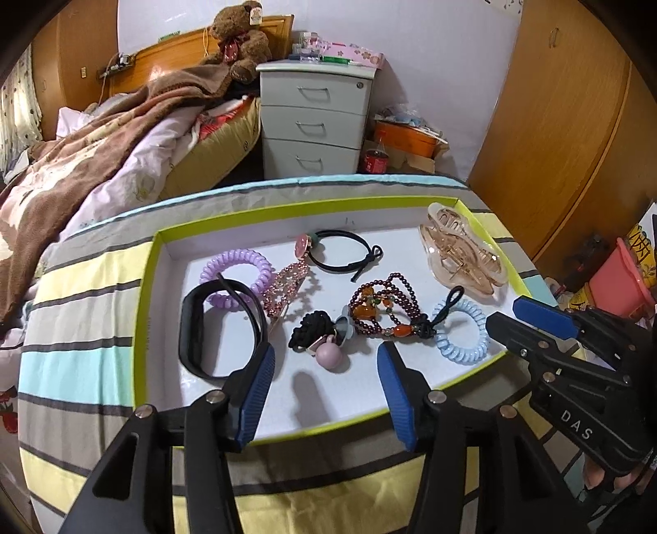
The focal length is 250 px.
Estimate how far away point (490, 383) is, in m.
0.148
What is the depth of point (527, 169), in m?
0.604
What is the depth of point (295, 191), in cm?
25.2
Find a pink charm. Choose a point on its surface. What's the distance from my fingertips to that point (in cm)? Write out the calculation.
Where the fingertips would meet: pixel (324, 348), depth ≈ 13.1 cm
Pink charm: pixel (327, 355), depth ≈ 14.0 cm
Ahead = object depth − fingertip depth = 14.0 − 13.1 = 0.9 cm
Right of the fingertips ≈ 0.2 cm
Down from the fingertips ≈ 0.6 cm
Straight-line distance = √(ahead² + right² + down²) = √(0.9² + 0.2² + 0.6²) = 1.1 cm
